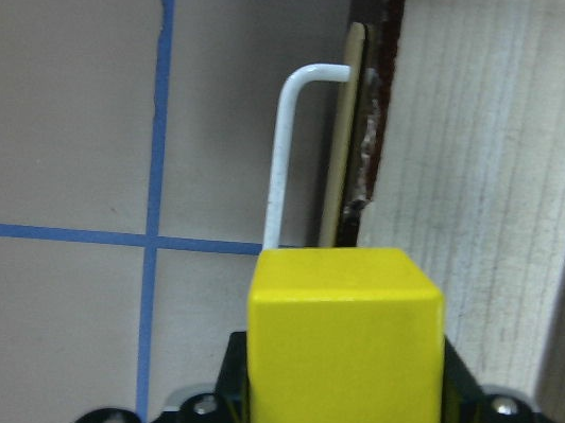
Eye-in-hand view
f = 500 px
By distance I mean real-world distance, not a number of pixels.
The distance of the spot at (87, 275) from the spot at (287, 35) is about 24.0 centimetres.
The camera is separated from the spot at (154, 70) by 36.0 centimetres.
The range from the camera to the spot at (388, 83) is 19.0 centimetres.
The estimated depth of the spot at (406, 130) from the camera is 26.1 centimetres.
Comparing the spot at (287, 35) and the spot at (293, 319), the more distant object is the spot at (287, 35).
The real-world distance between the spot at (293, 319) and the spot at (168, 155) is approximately 28.0 centimetres.
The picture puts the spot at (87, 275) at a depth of 39.4 centimetres.
